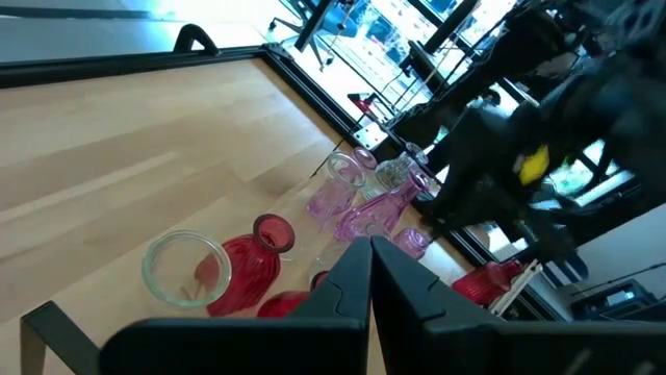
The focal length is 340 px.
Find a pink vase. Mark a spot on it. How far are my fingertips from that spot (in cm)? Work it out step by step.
Where the fingertips would meet: pixel (367, 249), depth ≈ 11.0 cm
Pink vase: pixel (380, 211), depth ≈ 45.8 cm
Ahead = object depth − fingertip depth = 45.8 − 11.0 = 34.8 cm
Right of the fingertips ≈ 5.0 cm
Down from the fingertips ≈ 1.0 cm
Distance = √(ahead² + right² + down²) = √(34.8² + 5.0² + 1.0²) = 35.2 cm
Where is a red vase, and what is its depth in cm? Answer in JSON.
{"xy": [484, 284], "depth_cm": 60.9}
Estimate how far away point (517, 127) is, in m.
0.289
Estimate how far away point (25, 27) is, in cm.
147.5
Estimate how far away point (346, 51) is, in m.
3.046
